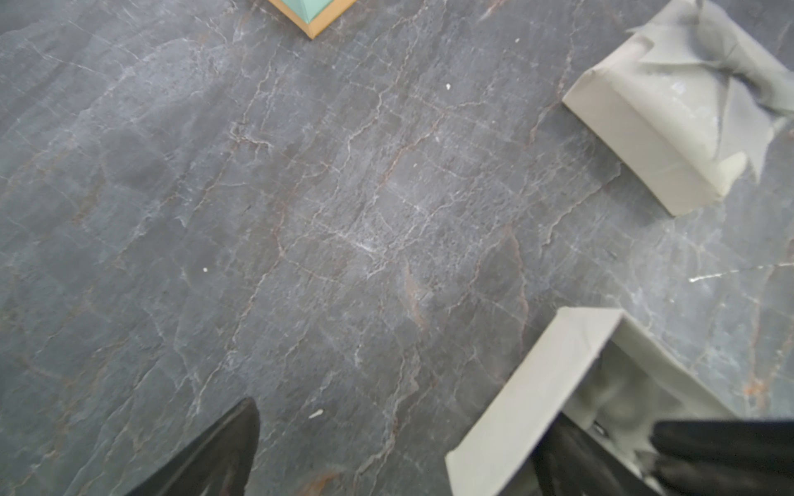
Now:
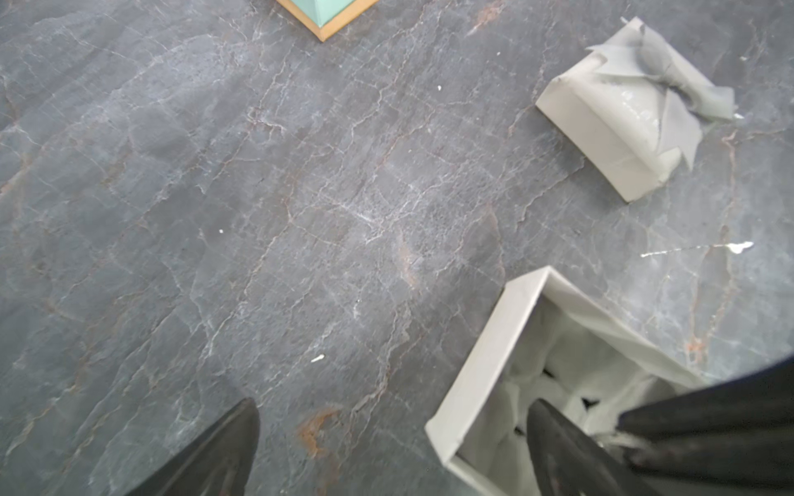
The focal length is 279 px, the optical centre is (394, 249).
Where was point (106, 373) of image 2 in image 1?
[87, 435]
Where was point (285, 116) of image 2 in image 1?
[272, 130]
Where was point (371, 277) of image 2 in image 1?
[373, 318]
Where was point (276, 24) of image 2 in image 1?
[259, 20]
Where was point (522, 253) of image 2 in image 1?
[548, 282]
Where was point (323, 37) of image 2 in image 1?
[312, 34]
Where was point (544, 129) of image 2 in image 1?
[572, 131]
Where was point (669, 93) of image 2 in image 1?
[732, 83]
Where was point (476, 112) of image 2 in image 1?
[492, 113]
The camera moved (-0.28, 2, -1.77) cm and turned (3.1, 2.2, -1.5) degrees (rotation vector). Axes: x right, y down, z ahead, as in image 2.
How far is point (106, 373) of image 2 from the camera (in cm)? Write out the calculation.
In image 1: (87, 435)
Lens distortion: small, but non-square pixels can throw off triangulation
Estimated depth: about 11.3 cm
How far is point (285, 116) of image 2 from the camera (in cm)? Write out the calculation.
In image 1: (272, 130)
Lens distortion: small, but non-square pixels can throw off triangulation
Estimated depth: about 14.9 cm
